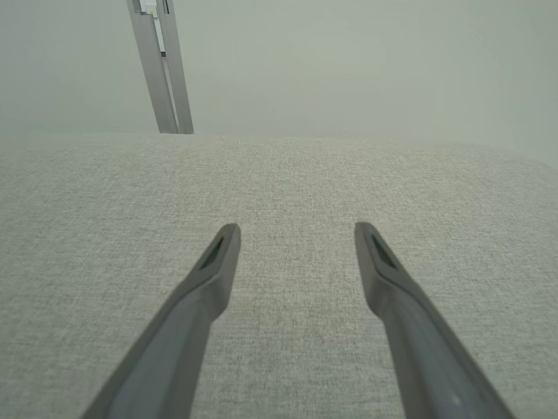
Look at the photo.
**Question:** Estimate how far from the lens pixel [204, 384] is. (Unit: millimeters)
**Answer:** 119

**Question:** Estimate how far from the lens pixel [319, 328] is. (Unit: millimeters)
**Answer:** 139

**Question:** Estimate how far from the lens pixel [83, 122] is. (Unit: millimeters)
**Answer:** 630

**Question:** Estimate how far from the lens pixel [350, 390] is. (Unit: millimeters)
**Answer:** 118

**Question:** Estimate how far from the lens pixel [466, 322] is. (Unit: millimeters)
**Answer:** 142

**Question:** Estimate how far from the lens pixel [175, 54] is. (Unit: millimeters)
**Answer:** 550

